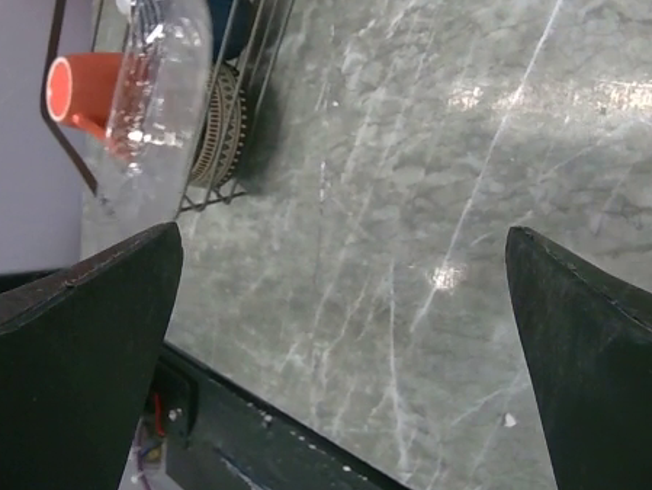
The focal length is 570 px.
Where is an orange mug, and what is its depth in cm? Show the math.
Location: (80, 80)
Edges: (72, 126), (88, 52)
Size in the image = √((88 − 72)² + (126 − 52)²) = 76 px
Actual size ≈ 6.7 cm
Depth = focal length × actual size / size in the image = 570 × 6.7 / 76 = 50.2 cm
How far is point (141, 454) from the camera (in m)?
0.64
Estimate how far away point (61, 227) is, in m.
0.83
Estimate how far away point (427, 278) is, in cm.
37.0
